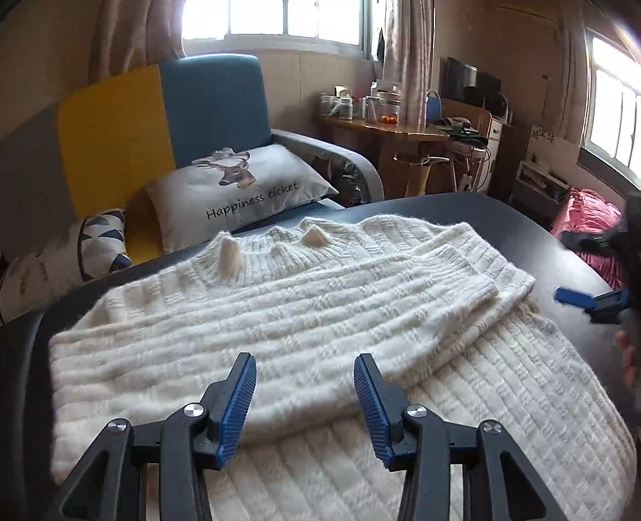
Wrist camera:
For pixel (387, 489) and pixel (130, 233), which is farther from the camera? Pixel (130, 233)
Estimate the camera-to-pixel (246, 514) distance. Roughly 88 mm
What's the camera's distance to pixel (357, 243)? Roughly 297 mm
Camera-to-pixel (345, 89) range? Roughly 1193 mm
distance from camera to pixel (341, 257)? Roughly 276 mm
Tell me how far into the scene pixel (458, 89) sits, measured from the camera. Roughly 1732 mm
